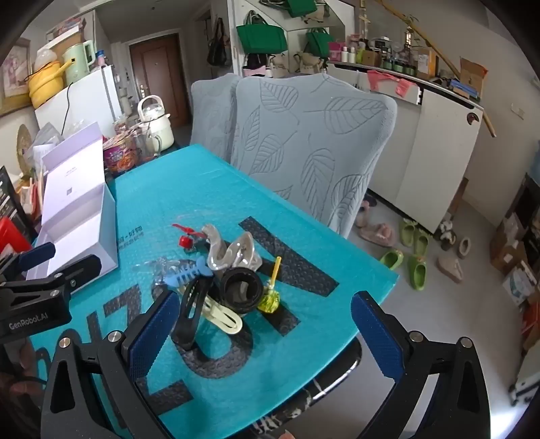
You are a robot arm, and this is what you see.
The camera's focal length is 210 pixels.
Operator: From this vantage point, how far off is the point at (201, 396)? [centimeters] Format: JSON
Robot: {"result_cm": 14.9}
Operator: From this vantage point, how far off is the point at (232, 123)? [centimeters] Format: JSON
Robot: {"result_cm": 68.8}
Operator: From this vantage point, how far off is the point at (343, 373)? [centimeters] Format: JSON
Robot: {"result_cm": 16.6}
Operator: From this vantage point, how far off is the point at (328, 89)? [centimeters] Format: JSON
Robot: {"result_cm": 37.1}
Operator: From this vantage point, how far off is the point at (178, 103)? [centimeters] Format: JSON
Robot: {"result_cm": 315.0}
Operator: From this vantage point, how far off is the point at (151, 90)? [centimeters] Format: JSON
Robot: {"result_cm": 267.9}
